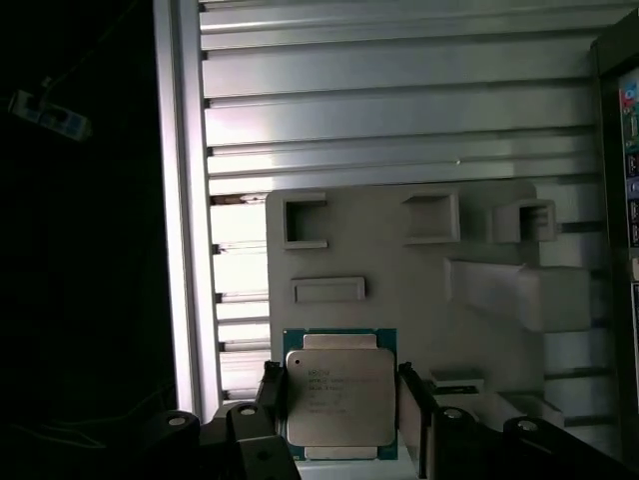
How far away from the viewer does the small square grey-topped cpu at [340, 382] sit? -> around 15.0 centimeters
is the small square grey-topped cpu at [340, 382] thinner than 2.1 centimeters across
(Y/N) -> N
